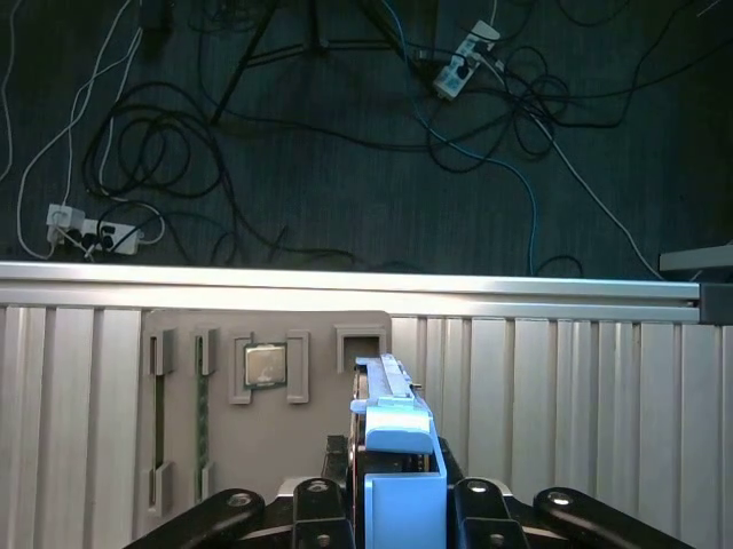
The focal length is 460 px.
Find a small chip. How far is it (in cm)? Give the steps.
Position in the image: (266, 360)
Endpoints: (265, 344), (265, 387)
Apparent span = 387 − 344 = 43 px
Real span ≈ 3.5 cm
Depth = focal length × real span ÷ apparent span = 460 × 3.5 ÷ 43 = 37.4 cm
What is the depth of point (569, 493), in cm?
11.0
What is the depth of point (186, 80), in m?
1.215
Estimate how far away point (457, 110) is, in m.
1.257
